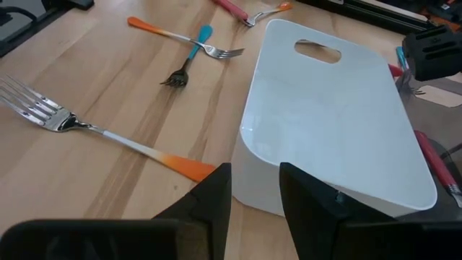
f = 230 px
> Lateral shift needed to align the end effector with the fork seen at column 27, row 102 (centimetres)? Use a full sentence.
Laterally, the fork seen at column 27, row 102 lies away from the gripper tips by 20.0 centimetres left.
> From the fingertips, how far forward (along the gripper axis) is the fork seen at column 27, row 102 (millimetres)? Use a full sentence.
The fork seen at column 27, row 102 lies ahead of the gripper tips, along the gripper axis, by 114 millimetres.
